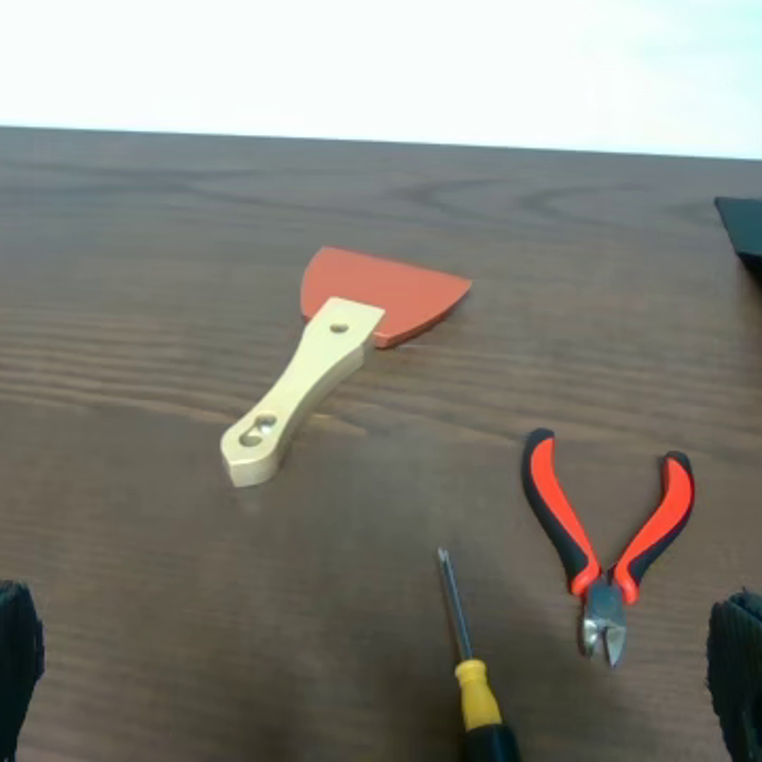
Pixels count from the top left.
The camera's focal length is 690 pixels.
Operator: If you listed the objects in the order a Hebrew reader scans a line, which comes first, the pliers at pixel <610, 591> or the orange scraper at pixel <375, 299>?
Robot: the pliers
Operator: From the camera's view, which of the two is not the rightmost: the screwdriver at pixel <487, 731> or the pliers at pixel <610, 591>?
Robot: the screwdriver
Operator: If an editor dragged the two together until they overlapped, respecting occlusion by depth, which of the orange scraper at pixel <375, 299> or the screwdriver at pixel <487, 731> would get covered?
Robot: the orange scraper
